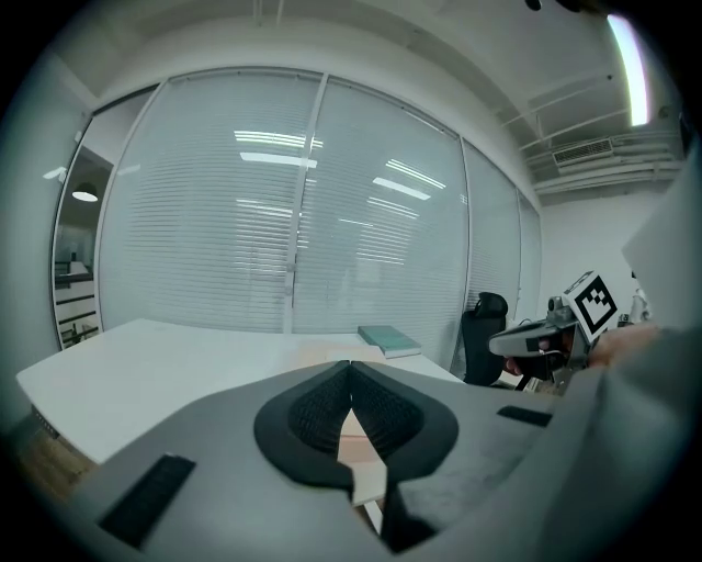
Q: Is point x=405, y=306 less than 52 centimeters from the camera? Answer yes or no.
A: no
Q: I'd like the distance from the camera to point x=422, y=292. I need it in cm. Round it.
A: Approximately 88 centimeters.
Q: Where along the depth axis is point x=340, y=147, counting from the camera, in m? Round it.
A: Its depth is about 0.68 meters.
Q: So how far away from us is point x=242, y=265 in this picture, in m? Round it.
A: Estimated at 0.59 meters.
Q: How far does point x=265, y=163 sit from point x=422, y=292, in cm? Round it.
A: Straight line: 101 centimeters.
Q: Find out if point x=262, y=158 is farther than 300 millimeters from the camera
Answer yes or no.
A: yes
